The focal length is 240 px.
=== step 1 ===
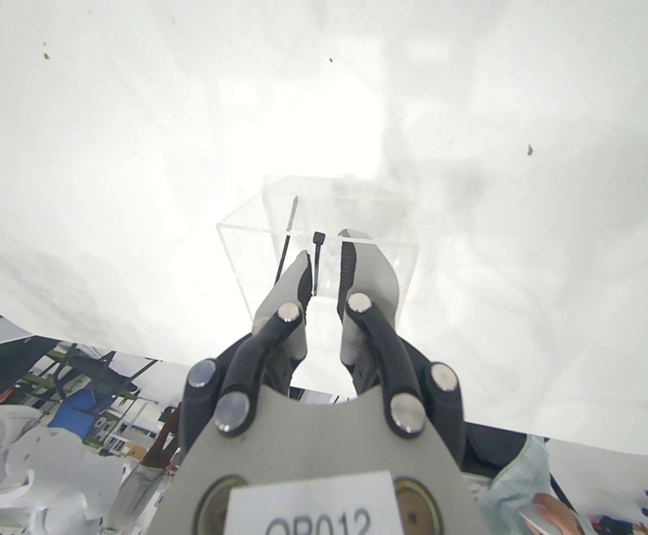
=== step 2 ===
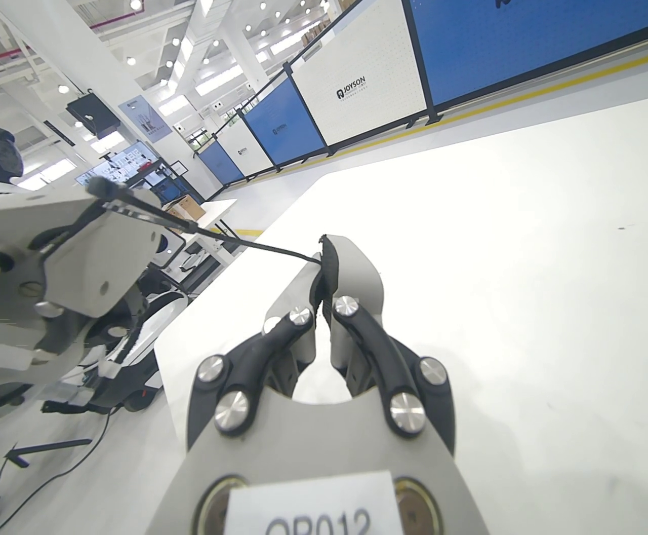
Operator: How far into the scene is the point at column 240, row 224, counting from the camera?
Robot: about 285.9cm
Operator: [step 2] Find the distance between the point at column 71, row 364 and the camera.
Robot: about 11.4cm
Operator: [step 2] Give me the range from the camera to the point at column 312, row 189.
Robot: about 61.8cm
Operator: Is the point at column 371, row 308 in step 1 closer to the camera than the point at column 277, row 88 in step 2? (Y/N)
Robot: Y
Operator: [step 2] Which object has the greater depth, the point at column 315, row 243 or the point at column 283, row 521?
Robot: the point at column 315, row 243
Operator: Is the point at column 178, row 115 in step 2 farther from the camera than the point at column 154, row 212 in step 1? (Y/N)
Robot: Y
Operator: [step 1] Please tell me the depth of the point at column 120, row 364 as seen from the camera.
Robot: about 277.5cm
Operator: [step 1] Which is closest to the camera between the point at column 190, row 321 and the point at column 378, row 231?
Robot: the point at column 378, row 231
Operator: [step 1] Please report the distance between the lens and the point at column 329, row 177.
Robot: about 12.5cm
